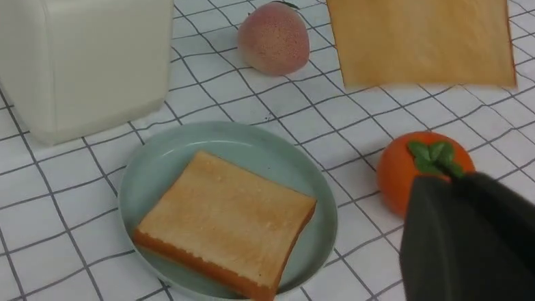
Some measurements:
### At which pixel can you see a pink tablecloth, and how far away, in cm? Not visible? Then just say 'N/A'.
N/A

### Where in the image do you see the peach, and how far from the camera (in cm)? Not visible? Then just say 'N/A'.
x=273, y=37, 64.0 centimeters

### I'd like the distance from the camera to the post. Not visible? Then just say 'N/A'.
N/A

